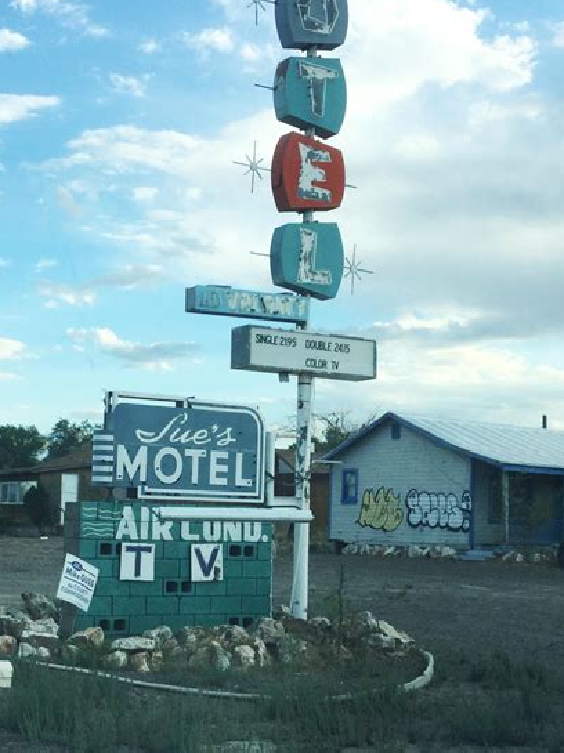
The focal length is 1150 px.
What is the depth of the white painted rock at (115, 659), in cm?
1201.6
